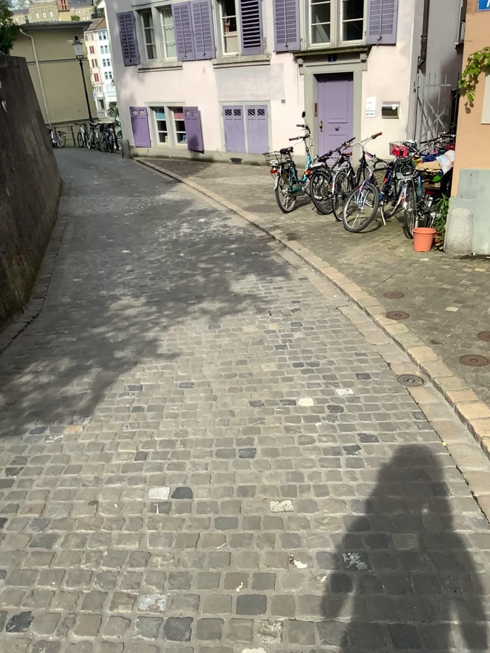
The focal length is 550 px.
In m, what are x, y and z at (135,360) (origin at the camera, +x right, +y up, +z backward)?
(-0.77, -0.29, -3.89)

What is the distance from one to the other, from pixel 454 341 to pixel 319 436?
1.49 m

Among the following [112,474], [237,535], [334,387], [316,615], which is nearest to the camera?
[316,615]

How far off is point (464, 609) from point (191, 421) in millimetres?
1660

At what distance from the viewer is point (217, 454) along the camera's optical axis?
2.74 metres

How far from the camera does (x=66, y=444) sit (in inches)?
113

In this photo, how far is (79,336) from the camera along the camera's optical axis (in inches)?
171

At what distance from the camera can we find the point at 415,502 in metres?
2.35

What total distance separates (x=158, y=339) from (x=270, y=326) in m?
0.89

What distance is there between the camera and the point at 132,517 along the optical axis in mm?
2299

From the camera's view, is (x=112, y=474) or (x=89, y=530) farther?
(x=112, y=474)

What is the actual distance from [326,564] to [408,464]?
79cm

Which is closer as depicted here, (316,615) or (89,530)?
(316,615)

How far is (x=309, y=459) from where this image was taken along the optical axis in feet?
8.82

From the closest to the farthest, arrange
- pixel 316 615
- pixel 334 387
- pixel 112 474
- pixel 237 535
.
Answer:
1. pixel 316 615
2. pixel 237 535
3. pixel 112 474
4. pixel 334 387

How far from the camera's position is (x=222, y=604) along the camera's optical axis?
186 cm

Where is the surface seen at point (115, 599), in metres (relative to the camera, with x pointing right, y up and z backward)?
(-0.45, -0.97, -1.89)

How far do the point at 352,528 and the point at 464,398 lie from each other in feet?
4.32

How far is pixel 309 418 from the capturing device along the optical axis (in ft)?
10.0

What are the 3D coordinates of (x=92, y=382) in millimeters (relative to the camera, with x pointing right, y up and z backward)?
(-989, -412, -3559)

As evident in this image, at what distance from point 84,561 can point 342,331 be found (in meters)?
2.67

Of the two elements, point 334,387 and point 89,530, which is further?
point 334,387

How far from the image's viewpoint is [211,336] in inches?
166
